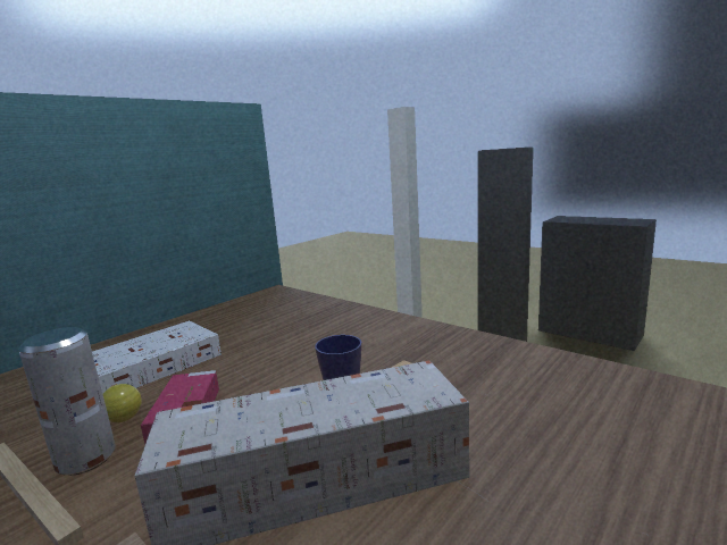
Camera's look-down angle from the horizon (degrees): 15°
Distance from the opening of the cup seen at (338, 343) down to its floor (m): 0.049 m
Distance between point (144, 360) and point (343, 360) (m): 0.277 m
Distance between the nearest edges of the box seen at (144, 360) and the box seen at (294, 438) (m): 0.219 m
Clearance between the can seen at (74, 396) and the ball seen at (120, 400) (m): 0.021 m
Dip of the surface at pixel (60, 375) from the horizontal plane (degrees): 90°
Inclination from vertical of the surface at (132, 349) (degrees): 90°
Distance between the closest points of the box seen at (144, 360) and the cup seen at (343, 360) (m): 0.193 m
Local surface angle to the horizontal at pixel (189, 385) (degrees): 0°
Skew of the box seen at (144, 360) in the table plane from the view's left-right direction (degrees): 46°
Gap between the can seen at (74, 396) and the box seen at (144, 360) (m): 0.094 m
